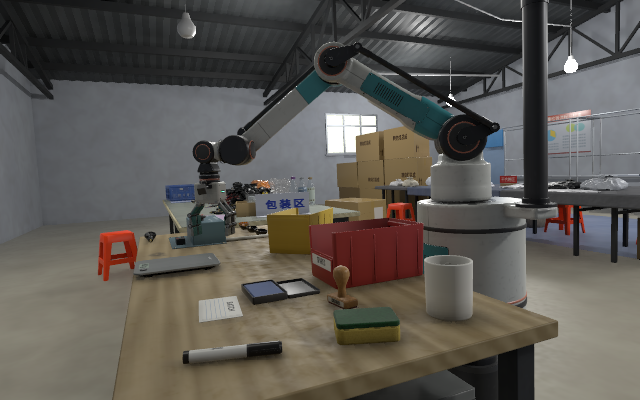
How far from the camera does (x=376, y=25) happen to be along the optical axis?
341.72 inches

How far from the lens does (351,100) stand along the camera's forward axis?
40.987ft

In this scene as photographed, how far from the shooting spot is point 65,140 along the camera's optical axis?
9523mm

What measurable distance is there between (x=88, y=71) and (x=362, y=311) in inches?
402.48

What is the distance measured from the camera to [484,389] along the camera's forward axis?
1.10m

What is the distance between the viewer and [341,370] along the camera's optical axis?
0.51 meters

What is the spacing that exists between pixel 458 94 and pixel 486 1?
5.42 meters

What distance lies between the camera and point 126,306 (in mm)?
3150

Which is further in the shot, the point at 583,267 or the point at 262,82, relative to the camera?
the point at 262,82

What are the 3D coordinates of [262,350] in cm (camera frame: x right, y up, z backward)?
(-8.0, -20.9, -54.9)

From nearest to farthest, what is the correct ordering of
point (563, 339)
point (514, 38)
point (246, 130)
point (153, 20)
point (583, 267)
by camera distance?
point (246, 130) < point (563, 339) < point (583, 267) < point (153, 20) < point (514, 38)

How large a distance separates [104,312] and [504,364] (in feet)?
10.26

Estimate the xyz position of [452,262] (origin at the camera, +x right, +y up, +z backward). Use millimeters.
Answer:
(238, -112, -710)

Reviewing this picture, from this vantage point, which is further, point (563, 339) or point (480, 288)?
point (563, 339)

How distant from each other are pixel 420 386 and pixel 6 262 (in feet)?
20.14

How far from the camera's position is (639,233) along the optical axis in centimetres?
392.0

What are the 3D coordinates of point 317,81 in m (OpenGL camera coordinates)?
(-0.007, 0.352, -1.176)

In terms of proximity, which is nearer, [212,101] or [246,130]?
[246,130]

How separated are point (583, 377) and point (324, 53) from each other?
6.171 ft

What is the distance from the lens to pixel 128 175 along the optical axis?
397.57 inches

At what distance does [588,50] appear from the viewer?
372.86 inches

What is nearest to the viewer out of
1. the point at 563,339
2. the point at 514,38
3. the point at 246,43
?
the point at 563,339

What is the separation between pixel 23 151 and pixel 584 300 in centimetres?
1000.1
